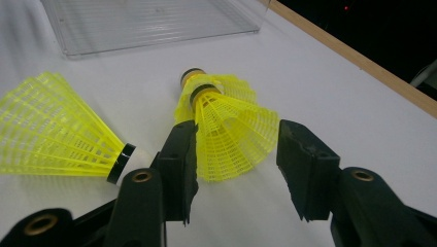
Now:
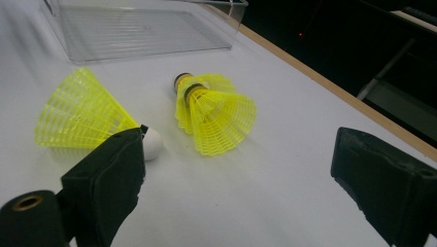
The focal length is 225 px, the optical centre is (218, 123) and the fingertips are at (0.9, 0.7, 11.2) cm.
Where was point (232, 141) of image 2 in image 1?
[249, 161]
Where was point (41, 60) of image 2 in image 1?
[33, 55]
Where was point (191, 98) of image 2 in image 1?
[197, 103]
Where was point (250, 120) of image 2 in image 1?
[273, 136]
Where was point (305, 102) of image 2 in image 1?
[349, 100]
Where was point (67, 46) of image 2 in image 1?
[59, 38]
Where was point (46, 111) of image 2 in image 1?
out of view
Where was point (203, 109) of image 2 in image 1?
[216, 115]
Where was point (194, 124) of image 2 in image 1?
[199, 136]
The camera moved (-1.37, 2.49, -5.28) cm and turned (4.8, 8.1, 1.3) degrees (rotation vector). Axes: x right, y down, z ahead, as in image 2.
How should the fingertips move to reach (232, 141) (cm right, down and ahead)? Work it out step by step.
Match in image 1: (249, 161)
Lens distortion: small
With the camera's turn undone = (249, 161) rotated by (-4.8, -8.1, -1.3) degrees = (218, 180)
Disparity in y = 180 - 141 = 39 px
Pixels from centre = 180 - 123 = 57 px
Depth = (focal length * move down - pixels from centre * move ahead) / disparity = (225 * 2.49 - 57 * (-5.28)) / 39 = (560.25 - (-300.96)) / 39 = 861.21 / 39 = 22.1 cm
Right of the camera = (x - centre x) * depth / focal length = (232 - 218) * 22.1 / 225 = 1.4 cm
Down from the camera = (y - centre y) * depth / focal length = (141 - 123) * 22.1 / 225 = 1.8 cm
Offset = (right, down, depth) - fingertips = (1.4, 1.8, 22.1) - (0.9, 0.7, 11.2) = (0.5, 1.1, 10.9) cm
Between the fingers? no
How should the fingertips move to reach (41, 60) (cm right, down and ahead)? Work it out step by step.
Match in image 1: (33, 55)
Lens distortion: small
With the camera's turn undone = (33, 55) rotated by (-4.8, -8.1, -1.3) degrees = (-24, 72)
Disparity in x = -24 - 41 = -65 px
Pixels from centre = -24 - 218 = -242 px
Depth = (focal length * move right - pixels from centre * move ahead) / disparity = (225 * (-1.37) - (-242) * (-5.28)) / (-65) = (-308.25 - 1277.76) / (-65) = -1586.01 / (-65) = 24.4 cm
Right of the camera ≈ -19.3 cm
Down from the camera ≈ -7.0 cm
Offset = (right, down, depth) - fingertips = (-19.3, -7.0, 24.4) - (0.9, 0.7, 11.2) = (-20.2, -7.7, 13.2) cm
Between the fingers? no
